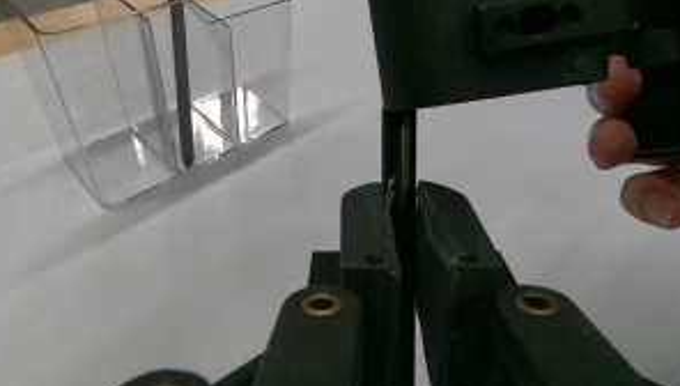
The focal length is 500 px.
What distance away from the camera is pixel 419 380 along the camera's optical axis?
0.690ft

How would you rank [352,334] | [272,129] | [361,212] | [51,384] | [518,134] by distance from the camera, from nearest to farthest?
[352,334] < [361,212] < [51,384] < [272,129] < [518,134]

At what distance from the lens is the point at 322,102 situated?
1.150 feet

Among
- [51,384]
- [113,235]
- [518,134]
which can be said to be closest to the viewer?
[51,384]

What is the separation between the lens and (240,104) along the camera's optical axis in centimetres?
28.5

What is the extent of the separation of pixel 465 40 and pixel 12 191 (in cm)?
27.6

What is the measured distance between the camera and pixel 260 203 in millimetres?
276

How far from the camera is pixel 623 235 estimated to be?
0.921ft

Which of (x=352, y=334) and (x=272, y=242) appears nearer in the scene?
(x=352, y=334)

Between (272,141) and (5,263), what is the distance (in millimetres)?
155

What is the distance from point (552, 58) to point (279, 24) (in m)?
0.21

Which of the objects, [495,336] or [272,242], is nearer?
[495,336]

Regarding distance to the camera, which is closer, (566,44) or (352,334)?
(352,334)

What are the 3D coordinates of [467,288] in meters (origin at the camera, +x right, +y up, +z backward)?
(0.019, -0.014, -0.072)

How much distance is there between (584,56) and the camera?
0.283 feet

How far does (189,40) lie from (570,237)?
227 millimetres

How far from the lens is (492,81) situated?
89 millimetres

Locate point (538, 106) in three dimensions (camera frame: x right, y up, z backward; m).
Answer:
(0.149, 0.065, -0.370)

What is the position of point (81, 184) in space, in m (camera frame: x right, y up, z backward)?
(-0.143, 0.004, -0.276)

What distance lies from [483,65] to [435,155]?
24.9 cm

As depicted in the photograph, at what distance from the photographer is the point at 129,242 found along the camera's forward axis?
0.25 metres

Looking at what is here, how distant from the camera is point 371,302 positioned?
73 mm

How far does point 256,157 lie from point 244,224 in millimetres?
54
